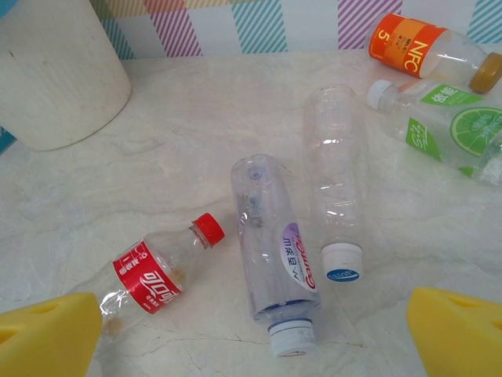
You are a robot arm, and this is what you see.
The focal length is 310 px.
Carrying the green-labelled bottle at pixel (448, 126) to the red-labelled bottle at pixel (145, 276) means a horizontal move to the left in the frame.
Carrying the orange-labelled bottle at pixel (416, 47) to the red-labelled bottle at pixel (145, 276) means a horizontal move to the left in the frame.
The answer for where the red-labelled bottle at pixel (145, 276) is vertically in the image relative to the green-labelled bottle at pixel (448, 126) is down.
